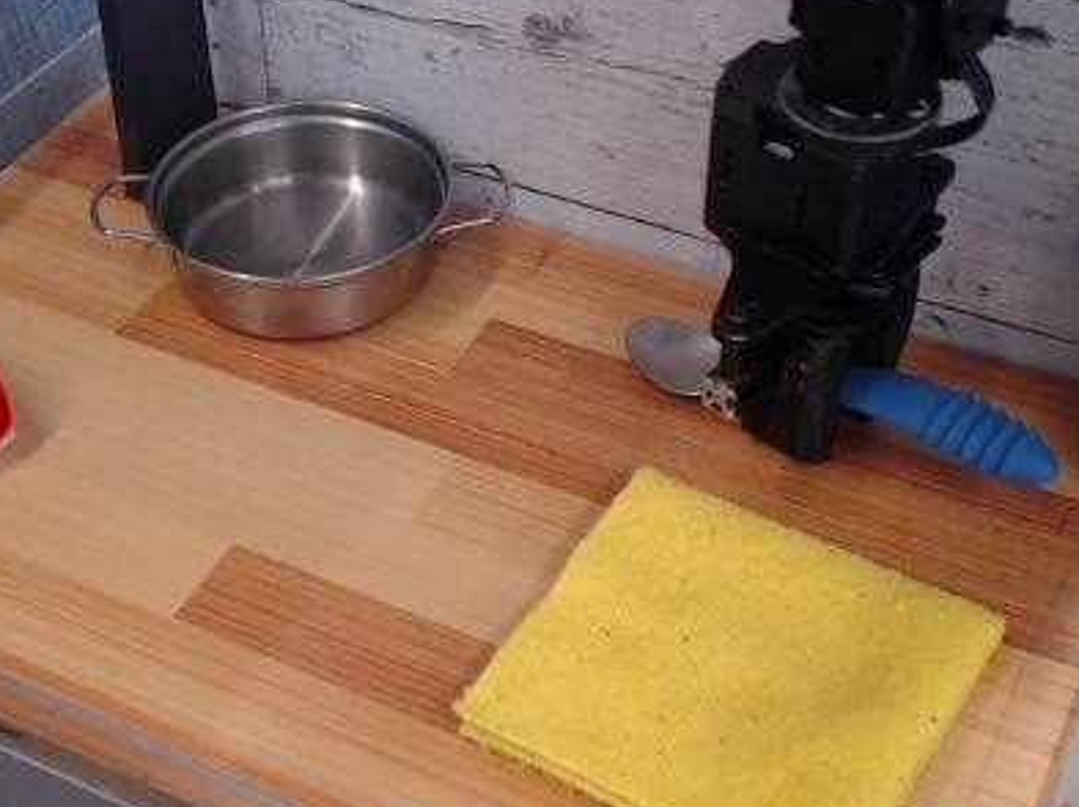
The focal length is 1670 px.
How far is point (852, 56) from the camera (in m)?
0.400
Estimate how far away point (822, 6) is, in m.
0.398
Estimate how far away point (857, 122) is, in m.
0.408
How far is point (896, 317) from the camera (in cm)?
46.8
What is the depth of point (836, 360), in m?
0.451
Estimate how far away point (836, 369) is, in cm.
45.3
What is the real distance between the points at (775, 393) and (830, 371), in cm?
2.4
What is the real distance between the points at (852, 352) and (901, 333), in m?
0.016
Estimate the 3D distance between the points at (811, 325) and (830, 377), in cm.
1.7
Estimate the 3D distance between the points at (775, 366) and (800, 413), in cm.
1.9
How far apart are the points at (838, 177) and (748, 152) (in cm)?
2.8
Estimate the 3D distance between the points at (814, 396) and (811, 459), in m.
0.030
